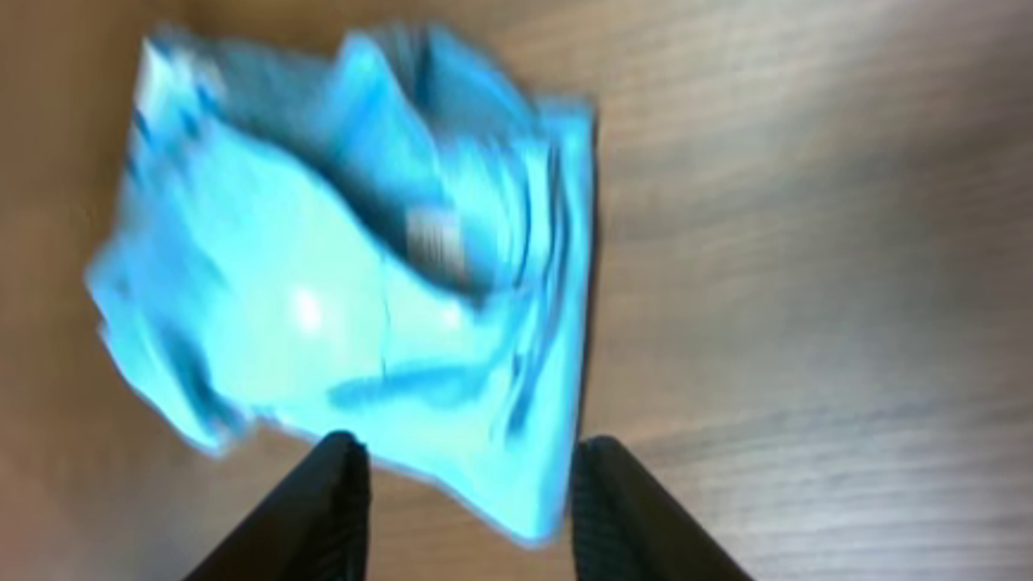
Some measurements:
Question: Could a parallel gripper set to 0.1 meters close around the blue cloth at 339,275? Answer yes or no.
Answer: no

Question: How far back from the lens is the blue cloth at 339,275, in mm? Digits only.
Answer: 300

